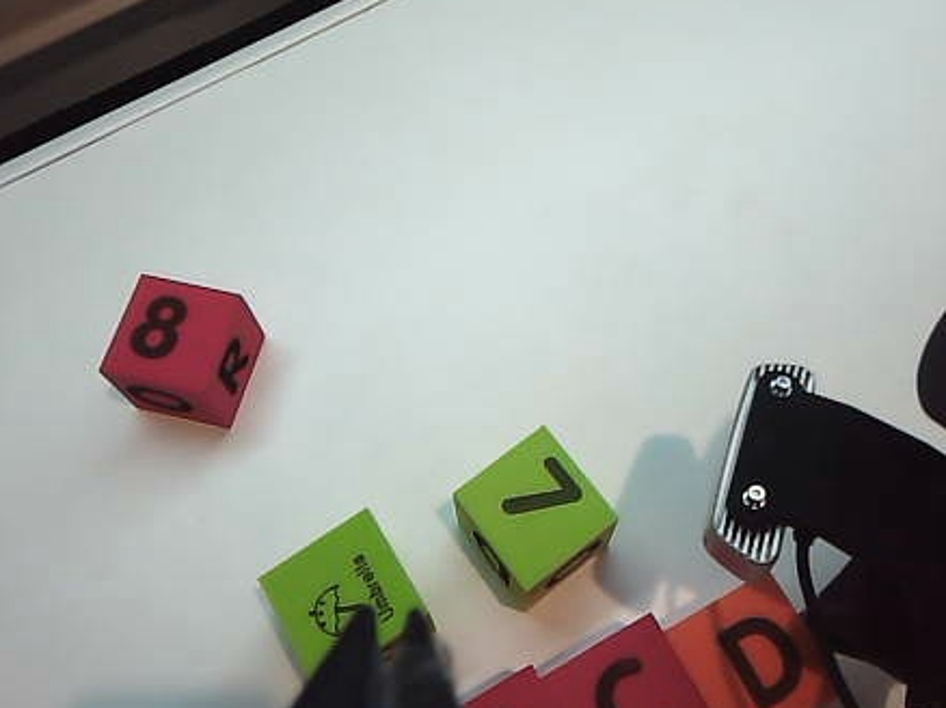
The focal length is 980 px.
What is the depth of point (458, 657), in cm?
42.9
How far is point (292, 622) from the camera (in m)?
0.391
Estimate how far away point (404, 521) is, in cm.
45.7
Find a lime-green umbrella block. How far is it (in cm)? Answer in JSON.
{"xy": [342, 588], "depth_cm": 39.6}
